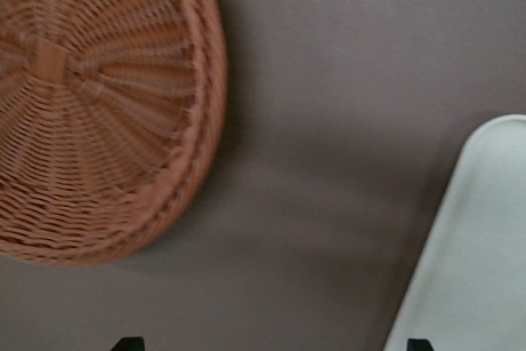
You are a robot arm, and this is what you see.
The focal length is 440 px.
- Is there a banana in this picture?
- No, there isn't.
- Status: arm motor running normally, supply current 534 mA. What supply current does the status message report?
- 534 mA
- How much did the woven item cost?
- I can't tell its price from a photo.
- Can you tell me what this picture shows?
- A round brown woven basket and a pale, round-cornered object sit on a plain greyish-brown surface, both partly out of view.
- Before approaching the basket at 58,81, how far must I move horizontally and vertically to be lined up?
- 17.9 centimeters left, then 11.3 centimeters up
